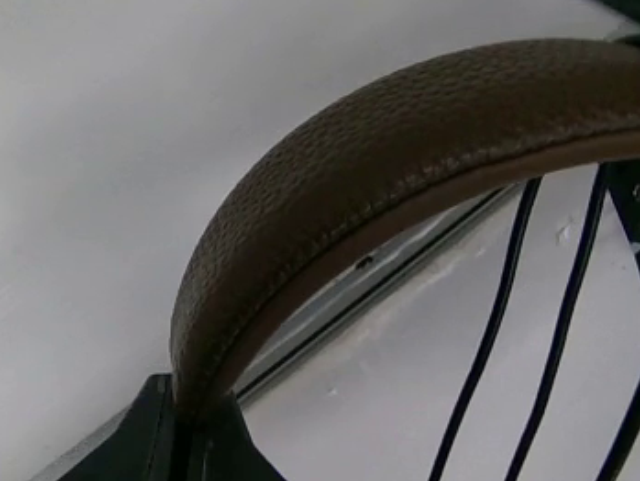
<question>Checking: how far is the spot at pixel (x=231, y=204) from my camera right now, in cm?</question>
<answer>about 11.4 centimeters</answer>
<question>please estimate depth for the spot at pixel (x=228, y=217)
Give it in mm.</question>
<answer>about 112 millimeters</answer>
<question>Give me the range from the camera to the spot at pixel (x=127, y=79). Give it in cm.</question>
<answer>about 35.5 centimeters</answer>
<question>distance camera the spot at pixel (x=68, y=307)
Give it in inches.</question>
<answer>about 13.9 inches</answer>
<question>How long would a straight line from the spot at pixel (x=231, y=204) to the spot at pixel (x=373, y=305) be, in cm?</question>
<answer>about 31.8 centimeters</answer>
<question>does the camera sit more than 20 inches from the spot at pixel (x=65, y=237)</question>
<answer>no</answer>
